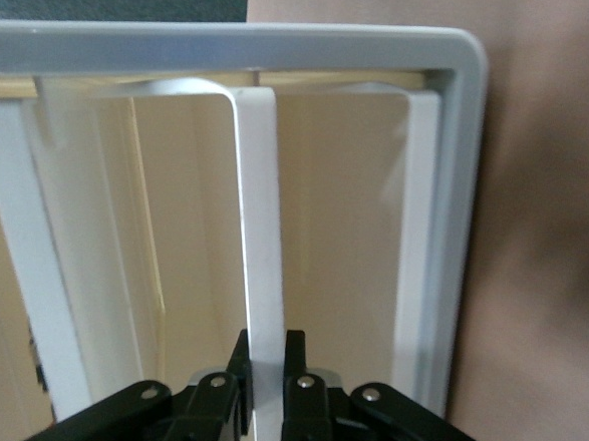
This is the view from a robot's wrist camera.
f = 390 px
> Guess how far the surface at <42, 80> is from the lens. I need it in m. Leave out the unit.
0.114
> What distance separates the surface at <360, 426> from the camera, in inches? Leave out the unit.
4.2
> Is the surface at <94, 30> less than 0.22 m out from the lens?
Yes.
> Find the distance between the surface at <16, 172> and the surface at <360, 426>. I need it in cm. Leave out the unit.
12.2
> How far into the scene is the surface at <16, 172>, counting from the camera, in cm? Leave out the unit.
11.3
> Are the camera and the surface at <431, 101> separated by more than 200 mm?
No.
